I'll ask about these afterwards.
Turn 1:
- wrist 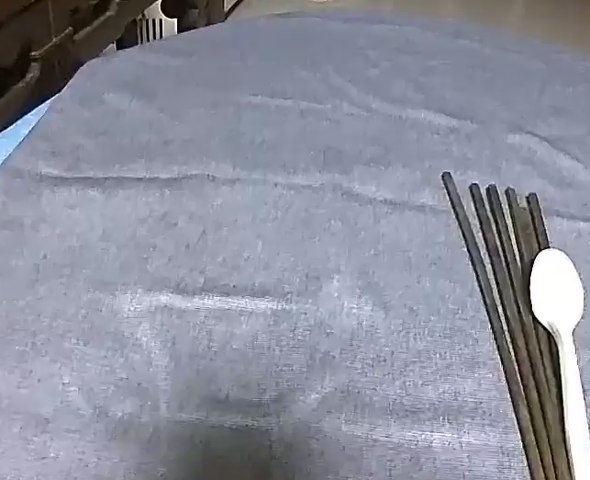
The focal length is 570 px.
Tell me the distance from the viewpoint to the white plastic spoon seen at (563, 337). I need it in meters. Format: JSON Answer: {"estimate_m": 0.268}
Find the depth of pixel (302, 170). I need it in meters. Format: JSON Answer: {"estimate_m": 0.403}
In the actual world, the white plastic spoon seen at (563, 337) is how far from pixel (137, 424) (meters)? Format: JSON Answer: {"estimate_m": 0.222}
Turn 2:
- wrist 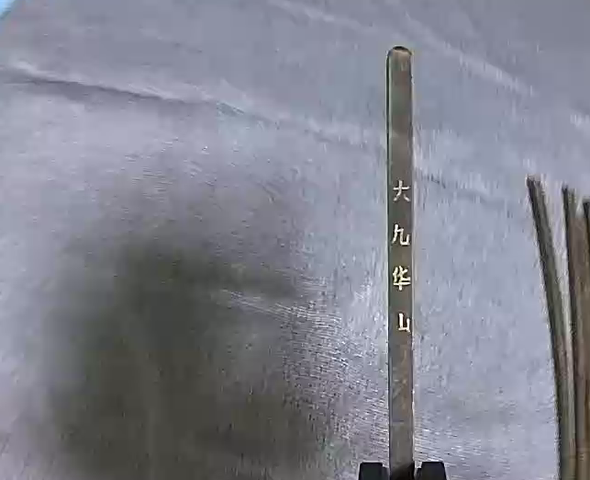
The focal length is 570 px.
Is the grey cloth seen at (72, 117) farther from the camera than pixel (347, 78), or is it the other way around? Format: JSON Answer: {"estimate": "pixel (347, 78)"}
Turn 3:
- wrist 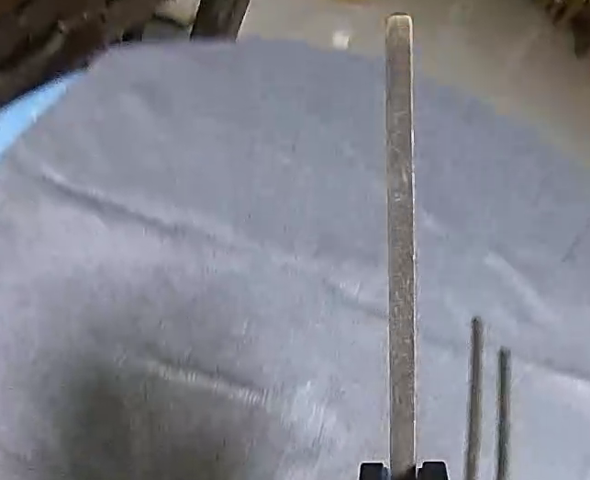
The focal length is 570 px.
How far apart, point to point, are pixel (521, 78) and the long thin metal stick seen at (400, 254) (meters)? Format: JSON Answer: {"estimate_m": 2.831}
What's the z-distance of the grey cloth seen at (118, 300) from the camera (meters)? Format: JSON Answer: {"estimate_m": 0.325}
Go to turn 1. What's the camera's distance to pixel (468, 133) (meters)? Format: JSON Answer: {"estimate_m": 0.454}
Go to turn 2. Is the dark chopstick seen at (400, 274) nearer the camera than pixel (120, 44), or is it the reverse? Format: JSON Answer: {"estimate": "dark chopstick seen at (400, 274)"}
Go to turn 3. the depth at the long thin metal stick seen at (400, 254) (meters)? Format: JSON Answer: {"estimate_m": 0.118}
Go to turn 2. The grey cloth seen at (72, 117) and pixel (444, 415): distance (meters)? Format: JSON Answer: {"estimate_m": 0.251}
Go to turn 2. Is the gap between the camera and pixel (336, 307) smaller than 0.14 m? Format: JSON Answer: {"estimate": false}
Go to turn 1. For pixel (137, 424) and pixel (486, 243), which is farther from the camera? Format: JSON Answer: {"estimate": "pixel (486, 243)"}
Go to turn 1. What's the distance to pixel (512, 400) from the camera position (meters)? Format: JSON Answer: {"estimate_m": 0.267}
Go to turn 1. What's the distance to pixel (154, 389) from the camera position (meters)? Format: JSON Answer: {"estimate_m": 0.269}
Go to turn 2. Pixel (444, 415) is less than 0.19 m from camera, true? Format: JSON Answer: {"estimate": false}
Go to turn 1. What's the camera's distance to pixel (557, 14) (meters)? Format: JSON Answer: {"estimate_m": 2.739}
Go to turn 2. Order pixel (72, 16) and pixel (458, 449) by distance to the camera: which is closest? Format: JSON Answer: {"estimate": "pixel (458, 449)"}
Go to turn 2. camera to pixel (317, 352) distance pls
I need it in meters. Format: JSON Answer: {"estimate_m": 0.251}
